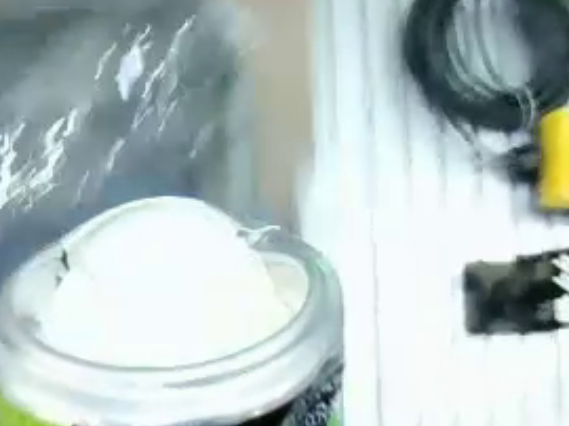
Given the spot at (234, 74) and the black-and-grey can located at (167, 410), return the one farther from the camera. Answer in JSON.
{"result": "spot at (234, 74)"}

Which sits closer to the camera, the spot at (249, 393) or the spot at (205, 83), in this frame? Answer in JSON.
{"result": "spot at (249, 393)"}

Distance of the spot at (249, 393) relative to the black-and-grey can located at (167, 410) (millimetres)? Answer in JSON.
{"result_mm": 11}

